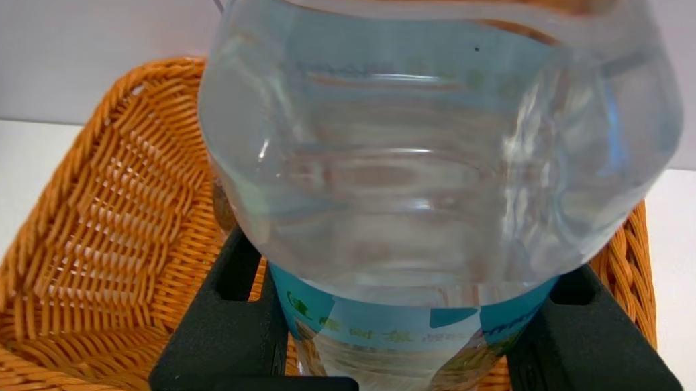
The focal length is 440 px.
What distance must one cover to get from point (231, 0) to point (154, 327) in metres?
0.202

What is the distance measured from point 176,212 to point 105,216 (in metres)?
0.048

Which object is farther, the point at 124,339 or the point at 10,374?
the point at 124,339

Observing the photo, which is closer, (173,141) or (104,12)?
(104,12)

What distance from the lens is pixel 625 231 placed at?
7.75 inches

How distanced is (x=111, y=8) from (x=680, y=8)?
0.986ft

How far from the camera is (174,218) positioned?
303 millimetres

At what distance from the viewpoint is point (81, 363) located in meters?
0.204

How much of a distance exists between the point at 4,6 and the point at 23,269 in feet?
0.589

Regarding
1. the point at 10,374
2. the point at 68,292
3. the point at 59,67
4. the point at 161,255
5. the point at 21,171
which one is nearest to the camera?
the point at 10,374

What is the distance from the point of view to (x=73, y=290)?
0.245 metres

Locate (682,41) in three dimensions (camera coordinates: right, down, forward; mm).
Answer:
(158, -73, 202)

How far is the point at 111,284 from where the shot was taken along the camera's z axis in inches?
10.42

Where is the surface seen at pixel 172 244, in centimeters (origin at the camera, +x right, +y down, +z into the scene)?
(-12.1, 3.4, 30.0)

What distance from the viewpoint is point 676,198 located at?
27.4 cm

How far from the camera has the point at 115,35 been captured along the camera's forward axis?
0.917 feet

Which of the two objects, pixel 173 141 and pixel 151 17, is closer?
pixel 151 17

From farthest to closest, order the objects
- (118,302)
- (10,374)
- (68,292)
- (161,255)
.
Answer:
(161,255)
(118,302)
(68,292)
(10,374)

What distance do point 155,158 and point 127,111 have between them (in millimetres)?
35

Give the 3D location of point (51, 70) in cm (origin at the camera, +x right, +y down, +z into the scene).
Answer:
(-22.9, -9.6, 33.1)

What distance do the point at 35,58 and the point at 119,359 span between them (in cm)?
24.2

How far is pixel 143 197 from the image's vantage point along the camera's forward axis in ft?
0.932

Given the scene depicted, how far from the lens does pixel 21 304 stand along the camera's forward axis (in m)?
0.223
